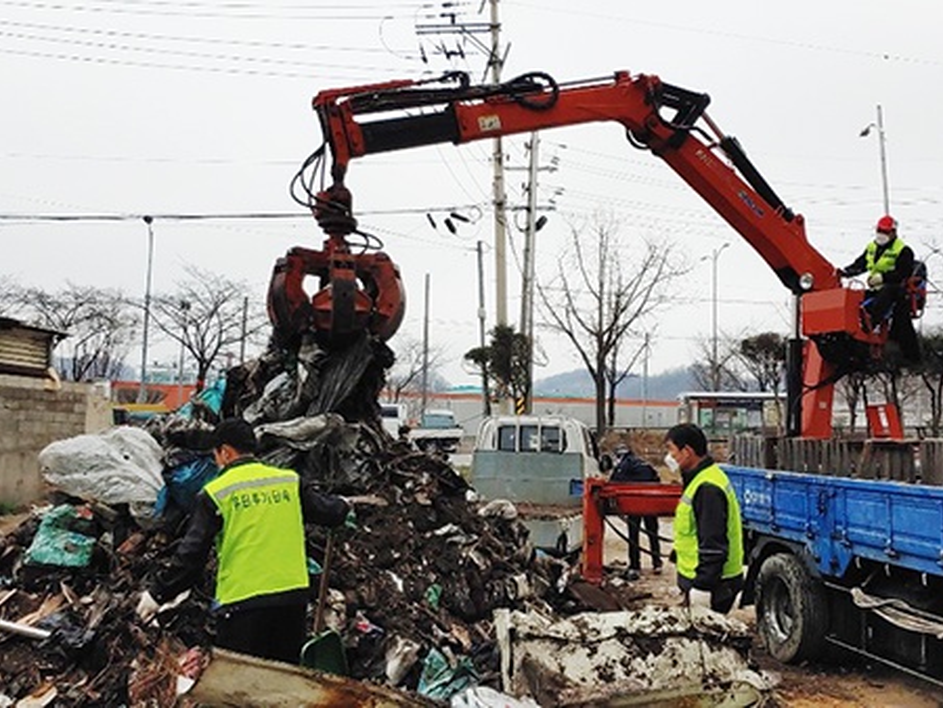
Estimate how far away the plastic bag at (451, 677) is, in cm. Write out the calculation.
Opposite edges: (417, 681), (479, 681)
True span ≈ 37.0 cm
Apparent span = 479 - 417 = 62 px
Focal length ≈ 880 px
Distance = focal length × true span / apparent span = 880 × 37.0 / 62 = 525.2 cm
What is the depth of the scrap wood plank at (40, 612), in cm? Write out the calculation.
Opposite edges: (21, 622), (63, 596)
True span ≈ 32.6 cm
Apparent span = √((63 - 21)² + (622 - 596)²) = 49 px
Distance = focal length × true span / apparent span = 880 × 32.6 / 49 = 585.5 cm
